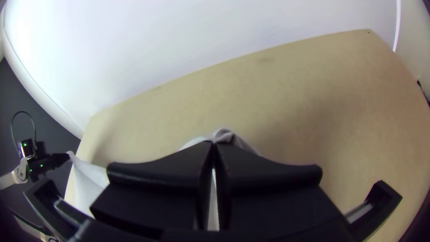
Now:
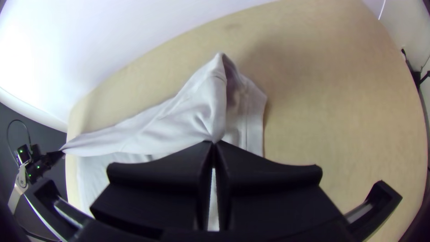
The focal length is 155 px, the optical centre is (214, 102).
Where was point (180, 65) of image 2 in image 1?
[214, 90]
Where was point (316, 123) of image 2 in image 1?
[338, 144]
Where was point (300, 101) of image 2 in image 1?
[324, 125]
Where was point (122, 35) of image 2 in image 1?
[161, 55]
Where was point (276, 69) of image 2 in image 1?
[302, 97]
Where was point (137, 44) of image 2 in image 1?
[174, 67]
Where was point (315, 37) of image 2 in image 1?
[337, 69]
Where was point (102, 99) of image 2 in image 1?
[129, 112]
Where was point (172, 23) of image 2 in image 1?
[210, 53]
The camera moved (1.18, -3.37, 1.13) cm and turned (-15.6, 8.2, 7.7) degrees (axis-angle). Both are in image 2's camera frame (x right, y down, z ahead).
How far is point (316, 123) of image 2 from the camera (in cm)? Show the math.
Match in image 1: (338, 144)
Lens distortion: too large to triangulate
Depth by eye: about 15.1 cm
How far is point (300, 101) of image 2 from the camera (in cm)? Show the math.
Match in image 1: (324, 125)
Lens distortion: too large to triangulate
Depth by eye: about 16.7 cm
